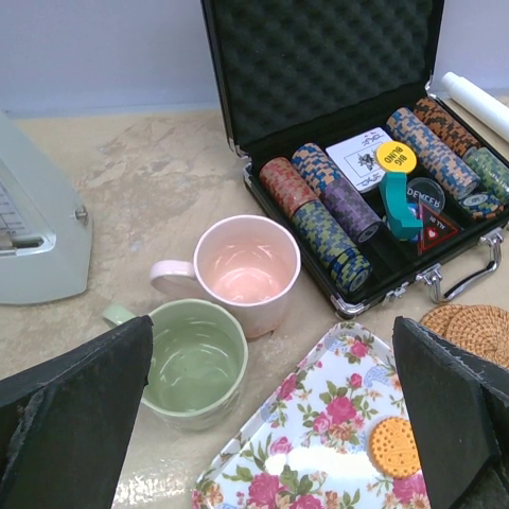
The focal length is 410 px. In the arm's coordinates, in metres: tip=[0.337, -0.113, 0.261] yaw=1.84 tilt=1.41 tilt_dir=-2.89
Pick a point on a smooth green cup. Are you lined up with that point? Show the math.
Smooth green cup: at (198, 361)
Spot straight below the gripper: (257, 438)
Gap right in the image: about -0.056 m
Gap up in the image: about 0.062 m
Image right, in the arm's axes = (cos(yaw), sin(yaw)) = (cos(1.84), sin(1.84)) = (-0.266, 0.964)
Image up, in the arm's axes = (-sin(yaw), cos(yaw)) = (-0.964, -0.266)
Move = gap right * image right + gap up * image up = -0.056 * (-0.266, 0.964) + 0.062 * (-0.964, -0.266) = (-0.045, -0.070) m
New position = tip + move = (0.337, -0.113) + (-0.045, -0.070) = (0.292, -0.183) m
Length of the move = sqrt((-0.045)^2 + (-0.070)^2) = 0.083 m
Lined up (within 0.02 m)? 0.083 >= 0.02, so no
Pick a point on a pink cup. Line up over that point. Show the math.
Pink cup: at (246, 265)
Spot straight below the gripper: (257, 438)
Gap right in the image: about -0.018 m
Gap up in the image: about 0.157 m
Image right, in the arm's axes = (cos(yaw), sin(yaw)) = (cos(1.84), sin(1.84)) = (-0.266, 0.964)
Image up, in the arm's axes = (-sin(yaw), cos(yaw)) = (-0.964, -0.266)
Move = gap right * image right + gap up * image up = -0.018 * (-0.266, 0.964) + 0.157 * (-0.964, -0.266) = (-0.147, -0.059) m
New position = tip + move = (0.337, -0.113) + (-0.147, -0.059) = (0.190, -0.172) m
Length of the move = sqrt((-0.147)^2 + (-0.059)^2) = 0.158 m
Lined up before the move (within 0.02 m)? 0.158 >= 0.02, so no
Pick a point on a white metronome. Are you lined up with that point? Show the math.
White metronome: at (19, 222)
Spot straight below the gripper: (257, 438)
Gap right in the image: about -0.201 m
Gap up in the image: about 0.146 m
Image right, in the arm's axes = (cos(yaw), sin(yaw)) = (cos(1.84), sin(1.84)) = (-0.266, 0.964)
Image up, in the arm's axes = (-sin(yaw), cos(yaw)) = (-0.964, -0.266)
Move = gap right * image right + gap up * image up = -0.201 * (-0.266, 0.964) + 0.146 * (-0.964, -0.266) = (-0.087, -0.233) m
New position = tip + move = (0.337, -0.113) + (-0.087, -0.233) = (0.250, -0.346) m
Length of the move = sqrt((-0.087)^2 + (-0.233)^2) = 0.249 m
Lined up (within 0.02 m)? 0.249 >= 0.02, so no
